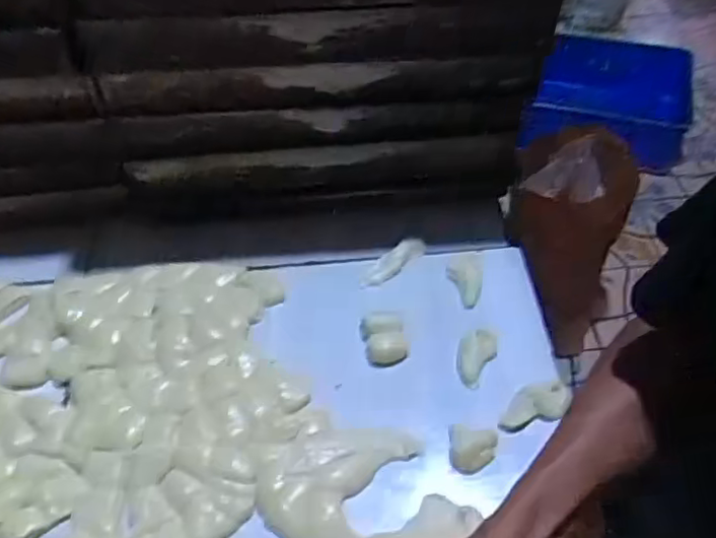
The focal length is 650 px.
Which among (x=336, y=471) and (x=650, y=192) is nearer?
(x=336, y=471)

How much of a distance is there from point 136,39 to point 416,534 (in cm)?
51.4

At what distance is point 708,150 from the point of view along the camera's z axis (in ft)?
6.936

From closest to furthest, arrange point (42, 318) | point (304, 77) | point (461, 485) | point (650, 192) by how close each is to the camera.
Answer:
point (461, 485), point (304, 77), point (42, 318), point (650, 192)

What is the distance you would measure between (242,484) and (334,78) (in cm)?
40.4

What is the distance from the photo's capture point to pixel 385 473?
0.594 m

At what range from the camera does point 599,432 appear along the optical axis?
0.442 metres

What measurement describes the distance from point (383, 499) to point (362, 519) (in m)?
0.026

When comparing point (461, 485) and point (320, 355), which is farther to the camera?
point (320, 355)

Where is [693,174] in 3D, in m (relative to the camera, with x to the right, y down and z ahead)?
(1.073, -0.303, 2.075)

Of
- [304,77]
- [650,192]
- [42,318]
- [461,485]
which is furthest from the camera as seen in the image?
[650,192]

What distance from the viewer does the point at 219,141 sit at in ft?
2.327

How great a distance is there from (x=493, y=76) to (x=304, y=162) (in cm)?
22.8

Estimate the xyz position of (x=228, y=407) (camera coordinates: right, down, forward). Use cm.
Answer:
(-12.7, 13.6, 63.7)

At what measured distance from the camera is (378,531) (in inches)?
22.13

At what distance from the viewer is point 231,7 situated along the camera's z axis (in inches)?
23.11

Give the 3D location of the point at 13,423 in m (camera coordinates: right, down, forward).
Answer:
(-0.338, 0.152, 0.638)

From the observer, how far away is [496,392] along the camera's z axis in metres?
0.650

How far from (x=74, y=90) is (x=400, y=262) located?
0.397 m

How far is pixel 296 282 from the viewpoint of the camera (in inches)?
29.73

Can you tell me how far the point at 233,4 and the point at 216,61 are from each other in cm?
6.6

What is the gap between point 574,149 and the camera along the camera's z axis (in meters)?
1.517

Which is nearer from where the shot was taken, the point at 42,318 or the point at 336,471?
the point at 336,471
